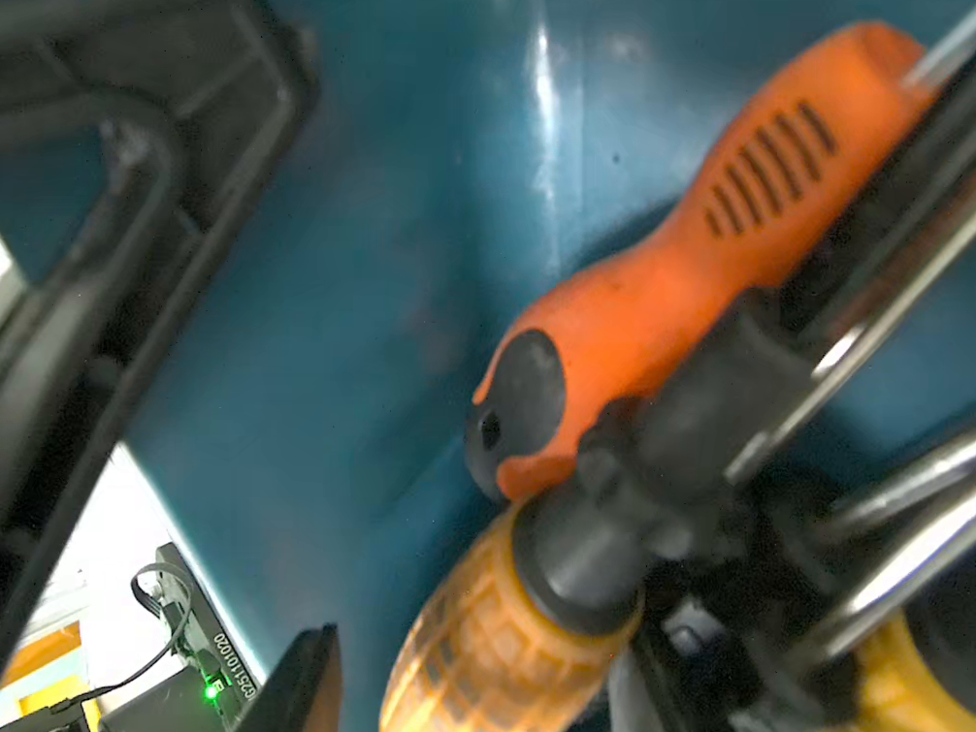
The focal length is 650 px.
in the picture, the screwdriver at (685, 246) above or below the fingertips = above
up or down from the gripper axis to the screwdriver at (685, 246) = up
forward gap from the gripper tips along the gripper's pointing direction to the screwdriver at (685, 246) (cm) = 0.7
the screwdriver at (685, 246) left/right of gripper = right
